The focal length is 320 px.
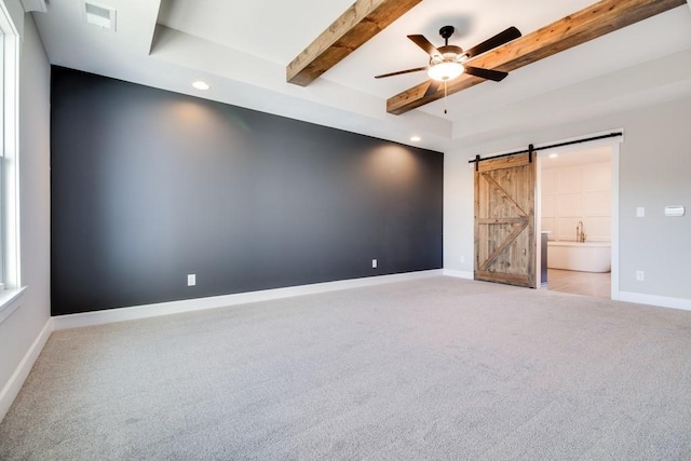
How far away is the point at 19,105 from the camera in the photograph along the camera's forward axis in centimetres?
200

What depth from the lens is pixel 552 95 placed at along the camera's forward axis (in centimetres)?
417

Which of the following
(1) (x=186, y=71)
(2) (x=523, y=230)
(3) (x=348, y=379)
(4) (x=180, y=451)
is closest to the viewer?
(4) (x=180, y=451)

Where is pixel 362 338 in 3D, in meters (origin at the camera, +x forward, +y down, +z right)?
(2.71, 0.92, 0.14)

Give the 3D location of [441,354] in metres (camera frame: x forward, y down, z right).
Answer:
(2.36, 0.93, 0.71)

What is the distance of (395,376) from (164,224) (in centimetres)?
289

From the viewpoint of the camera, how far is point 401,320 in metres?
3.24

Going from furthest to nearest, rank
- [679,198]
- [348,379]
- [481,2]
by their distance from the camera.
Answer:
[679,198], [481,2], [348,379]

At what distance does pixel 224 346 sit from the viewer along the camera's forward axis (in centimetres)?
254

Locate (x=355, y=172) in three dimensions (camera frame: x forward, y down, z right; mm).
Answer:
(5039, -928, 163)

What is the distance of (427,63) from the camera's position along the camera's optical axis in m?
3.47

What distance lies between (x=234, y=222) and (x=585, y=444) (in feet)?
11.9

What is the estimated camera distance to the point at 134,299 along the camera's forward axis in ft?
10.8

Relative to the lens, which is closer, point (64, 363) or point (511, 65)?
point (64, 363)

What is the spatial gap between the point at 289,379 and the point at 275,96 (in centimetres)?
304

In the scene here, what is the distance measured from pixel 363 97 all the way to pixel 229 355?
3.47 metres

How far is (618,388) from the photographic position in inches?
73.8

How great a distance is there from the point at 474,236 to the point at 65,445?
575 centimetres

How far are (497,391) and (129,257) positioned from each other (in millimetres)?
3489

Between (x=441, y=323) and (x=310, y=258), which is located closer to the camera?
(x=441, y=323)

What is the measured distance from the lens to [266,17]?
2756 millimetres

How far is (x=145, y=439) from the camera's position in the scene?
1425 mm
